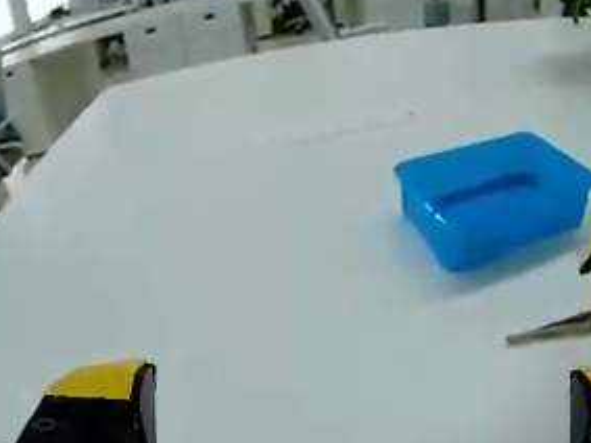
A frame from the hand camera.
the spot at (134,19) camera distance: 2510 mm.
the spot at (556,387)/the spot at (182,193) closer to camera: The spot at (556,387).
the spot at (9,289) z-depth: 445 mm.
